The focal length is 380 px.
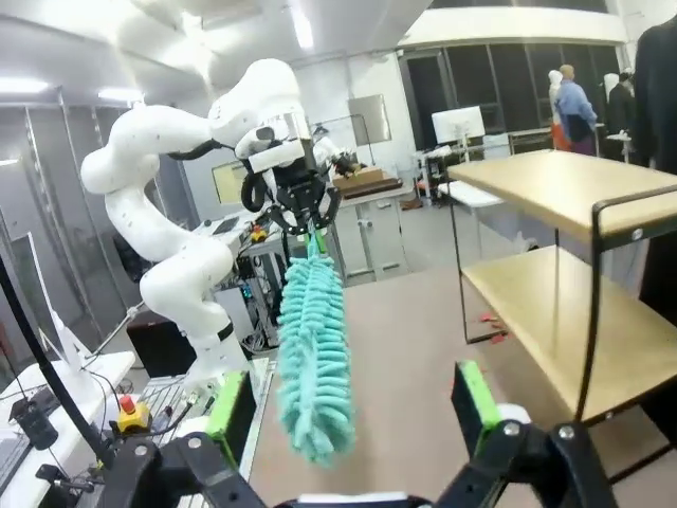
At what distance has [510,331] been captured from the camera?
0.45 meters

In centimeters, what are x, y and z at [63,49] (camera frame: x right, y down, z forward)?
(-222.2, -172.6, 213.4)

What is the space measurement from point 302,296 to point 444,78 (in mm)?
6384

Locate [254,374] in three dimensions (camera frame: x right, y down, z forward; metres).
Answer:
(-0.227, 0.299, 0.976)

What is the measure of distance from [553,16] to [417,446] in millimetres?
7441

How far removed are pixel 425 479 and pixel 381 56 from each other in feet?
20.07

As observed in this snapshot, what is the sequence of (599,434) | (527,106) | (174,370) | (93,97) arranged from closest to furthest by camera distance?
(599,434) < (174,370) < (93,97) < (527,106)

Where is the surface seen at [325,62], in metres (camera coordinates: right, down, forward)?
(-0.210, -3.101, 5.357)

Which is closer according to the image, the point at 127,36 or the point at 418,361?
the point at 418,361

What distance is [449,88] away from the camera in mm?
5759

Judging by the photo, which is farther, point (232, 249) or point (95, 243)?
point (95, 243)

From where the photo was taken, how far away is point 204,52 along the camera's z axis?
3.58m

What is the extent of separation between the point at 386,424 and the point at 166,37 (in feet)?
12.13

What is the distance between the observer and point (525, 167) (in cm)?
47.6

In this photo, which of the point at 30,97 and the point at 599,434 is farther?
the point at 30,97

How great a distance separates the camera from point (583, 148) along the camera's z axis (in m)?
4.07

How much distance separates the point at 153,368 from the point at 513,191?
99.20 inches

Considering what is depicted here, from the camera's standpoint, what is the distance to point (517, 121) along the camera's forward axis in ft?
19.91

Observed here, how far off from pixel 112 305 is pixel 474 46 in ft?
21.68

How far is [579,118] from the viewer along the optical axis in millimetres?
3813

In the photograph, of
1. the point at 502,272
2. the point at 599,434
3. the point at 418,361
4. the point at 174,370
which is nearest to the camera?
the point at 599,434

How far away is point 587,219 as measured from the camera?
24.4 centimetres

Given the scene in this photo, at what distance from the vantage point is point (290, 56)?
185.84 inches
